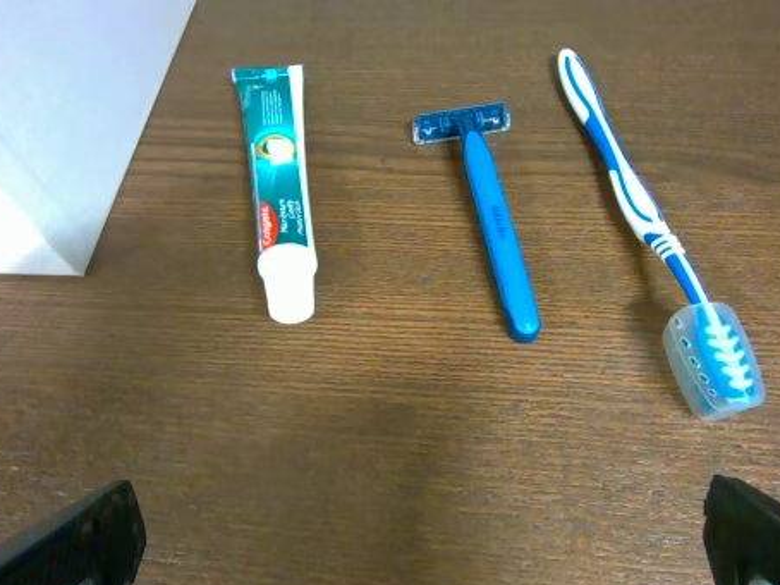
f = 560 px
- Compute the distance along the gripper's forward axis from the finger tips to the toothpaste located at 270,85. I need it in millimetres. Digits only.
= 210
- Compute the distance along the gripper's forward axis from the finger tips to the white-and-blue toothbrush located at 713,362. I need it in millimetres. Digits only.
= 79
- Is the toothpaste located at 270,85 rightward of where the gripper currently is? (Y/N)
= N.
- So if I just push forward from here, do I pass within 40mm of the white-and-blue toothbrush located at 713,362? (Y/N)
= N.
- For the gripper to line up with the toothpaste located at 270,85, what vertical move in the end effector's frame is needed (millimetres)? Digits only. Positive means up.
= 58
